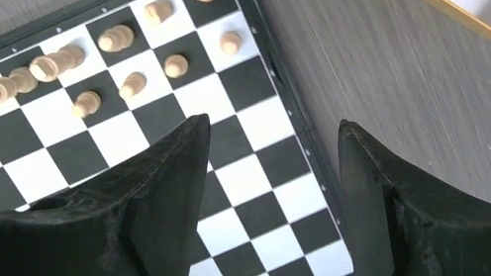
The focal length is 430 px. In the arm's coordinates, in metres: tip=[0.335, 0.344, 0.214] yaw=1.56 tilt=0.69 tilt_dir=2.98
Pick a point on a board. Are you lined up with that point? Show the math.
Board: pixel (13, 149)
Going straight down, the gripper lands at: (247, 54)
Offset right in the picture ~ -0.176 m
Offset up in the picture ~ -0.071 m
Picture right, in the arm's axes = (cos(yaw), sin(yaw)) = (cos(1.56), sin(1.56)) = (0.011, 1.000)
Picture up, in the arm's axes = (-sin(yaw), cos(yaw)) = (-1.000, 0.011)
Move = offset right * picture right + offset up * picture up = -0.176 * (0.011, 1.000) + (-0.071) * (-1.000, 0.011) = (0.069, -0.177) m
Goal = tip + move = (0.335, 0.344) + (0.069, -0.177) = (0.404, 0.167) m
Length of the move = sqrt(0.069**2 + (-0.177)**2) = 0.190 m
Lined up (within 0.02 m)? 0.190 >= 0.02, so no
